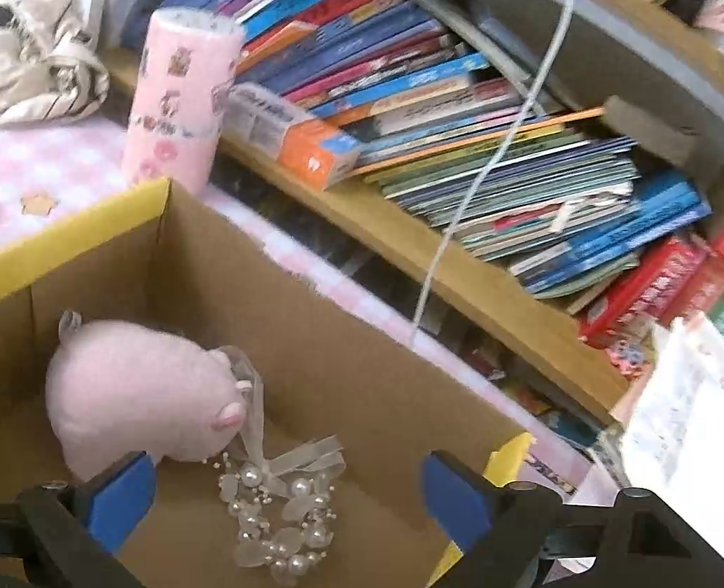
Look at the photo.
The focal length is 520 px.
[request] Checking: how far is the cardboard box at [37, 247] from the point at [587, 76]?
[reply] 19 inches.
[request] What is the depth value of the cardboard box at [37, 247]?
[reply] 8 inches.
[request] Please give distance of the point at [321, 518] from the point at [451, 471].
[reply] 7 inches.
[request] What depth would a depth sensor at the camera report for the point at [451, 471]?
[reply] 5 inches.
